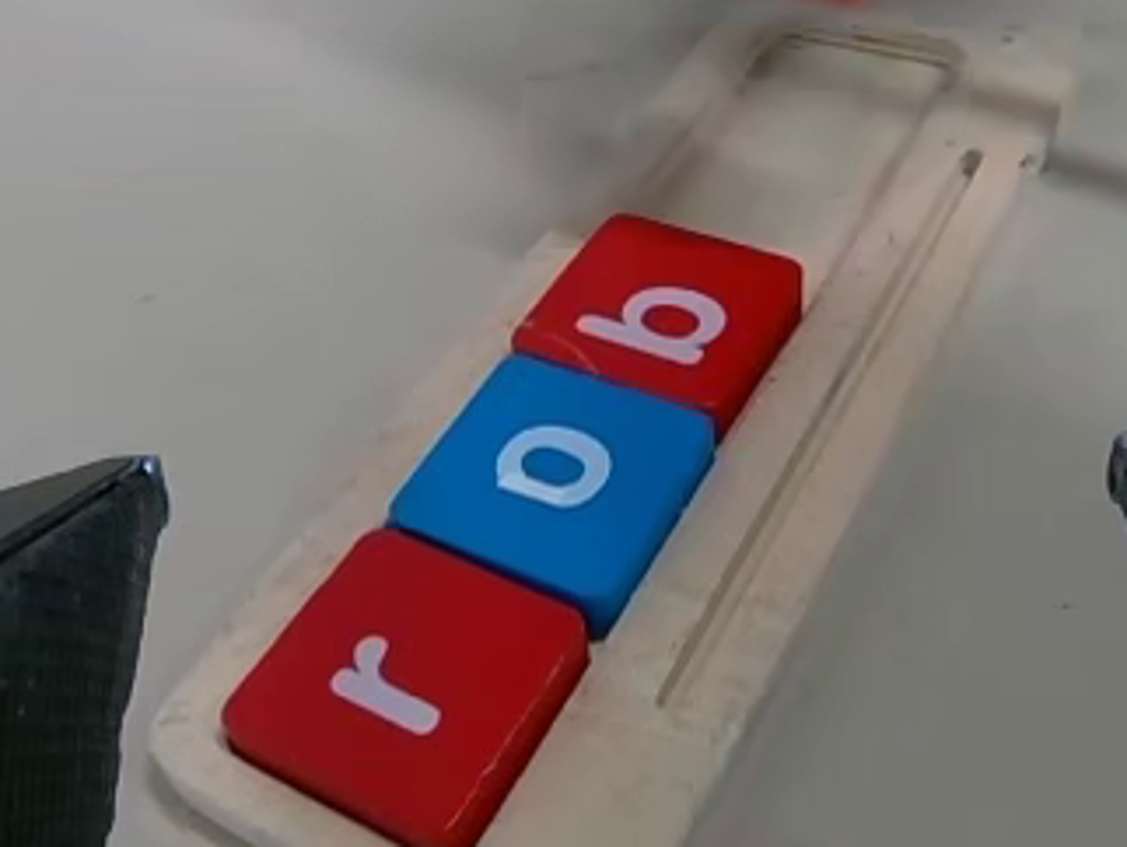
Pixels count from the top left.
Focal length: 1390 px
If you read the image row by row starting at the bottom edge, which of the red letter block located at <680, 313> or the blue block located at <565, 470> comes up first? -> the blue block
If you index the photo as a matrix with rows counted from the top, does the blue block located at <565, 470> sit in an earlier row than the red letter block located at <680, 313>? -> no
